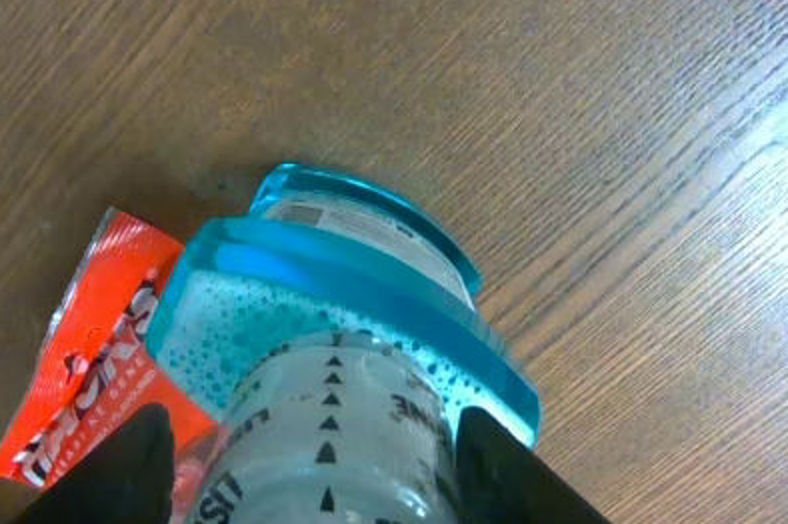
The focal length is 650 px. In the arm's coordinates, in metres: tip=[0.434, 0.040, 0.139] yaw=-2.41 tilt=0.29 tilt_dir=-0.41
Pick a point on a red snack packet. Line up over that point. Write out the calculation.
Red snack packet: at (99, 377)
Spot straight below the gripper: (307, 440)
Error right in the image ≈ -0.089 m
Error up in the image ≈ -0.049 m, ignoring height (the point only appears above the landing spot because of the viewpoint)
Image right, in the arm's axes = (cos(yaw), sin(yaw)) = (cos(-2.41), sin(-2.41)) = (-0.744, -0.668)
Image up, in the arm's axes = (-sin(yaw), cos(yaw)) = (0.668, -0.744)
Move = error right · image right + error up · image up = -0.089 · (-0.744, -0.668) + (-0.049) · (0.668, -0.744) = (0.033, 0.096) m
Goal = tip + move = (0.434, 0.040) + (0.033, 0.096) = (0.467, 0.136) m
Distance to move = √(0.033² + 0.096²) = 0.102 m
Lined up before moving (within 0.02 m)? 0.102 ≥ 0.02, so no
